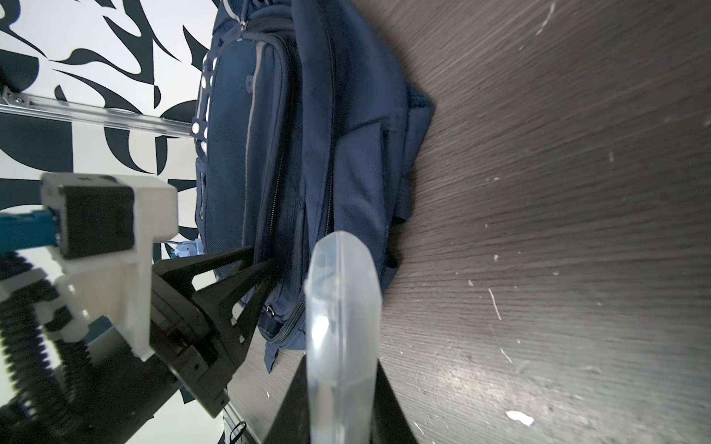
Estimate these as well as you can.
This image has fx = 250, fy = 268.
Operator: Find the distance between the surface at (68, 155) and the camera.
Robot: About 0.603 m
Operator: Find the distance between the surface at (577, 16) and the camera.
Robot: About 0.108 m
Operator: Find the distance between the surface at (512, 93) and the camera.
Robot: About 0.128 m
Operator: Find the distance between the surface at (423, 427) and the camera.
Robot: About 0.187 m
Operator: Find the distance between the surface at (577, 122) and the camera.
Robot: About 0.110 m
Operator: Find the distance between the surface at (610, 181) and the camera.
Robot: About 0.103 m
Operator: how far away is the surface at (450, 165) from the camera in this shot
Robot: About 0.157 m
Operator: how far is it the surface at (577, 122) to the surface at (610, 181)
Robot: About 0.028 m
